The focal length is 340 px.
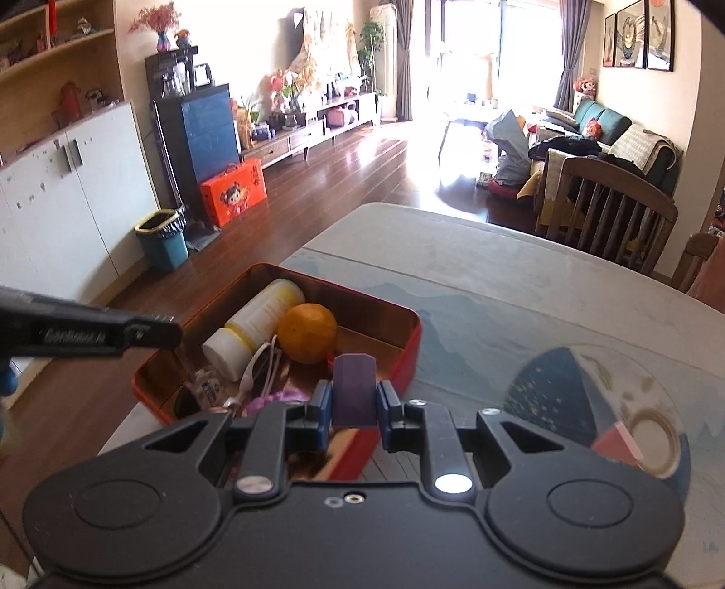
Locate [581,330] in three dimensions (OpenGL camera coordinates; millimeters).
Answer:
(266, -24, -334)

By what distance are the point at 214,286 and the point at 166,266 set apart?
1.243 ft

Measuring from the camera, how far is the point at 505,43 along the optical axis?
306.1 cm

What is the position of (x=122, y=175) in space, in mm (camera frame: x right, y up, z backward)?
(-1223, 705, -1362)

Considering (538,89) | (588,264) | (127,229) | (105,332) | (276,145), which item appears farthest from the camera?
(538,89)

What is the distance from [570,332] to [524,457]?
13.46 inches

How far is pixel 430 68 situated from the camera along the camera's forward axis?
12.380ft

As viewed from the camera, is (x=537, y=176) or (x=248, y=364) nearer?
(x=248, y=364)

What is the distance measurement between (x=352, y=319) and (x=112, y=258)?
5.849 feet

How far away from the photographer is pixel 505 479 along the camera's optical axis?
56mm

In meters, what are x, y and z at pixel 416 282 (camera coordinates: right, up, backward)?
(0.074, 0.033, -0.404)

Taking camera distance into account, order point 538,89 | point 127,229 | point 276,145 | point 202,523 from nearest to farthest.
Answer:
point 202,523 < point 127,229 < point 276,145 < point 538,89

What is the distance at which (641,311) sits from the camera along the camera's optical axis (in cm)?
35.1

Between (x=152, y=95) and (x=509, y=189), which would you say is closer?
(x=152, y=95)

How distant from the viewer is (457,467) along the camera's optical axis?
6.3 centimetres

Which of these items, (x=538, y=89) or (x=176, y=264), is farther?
(x=538, y=89)

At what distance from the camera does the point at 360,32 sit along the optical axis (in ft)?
10.30

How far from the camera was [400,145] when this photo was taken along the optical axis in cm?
334.3

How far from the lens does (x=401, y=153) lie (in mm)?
3101

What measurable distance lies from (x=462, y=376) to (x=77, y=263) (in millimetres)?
1838

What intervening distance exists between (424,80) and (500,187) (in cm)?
295.3

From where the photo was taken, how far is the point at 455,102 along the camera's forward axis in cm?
300.0

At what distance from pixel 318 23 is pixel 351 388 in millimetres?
3758
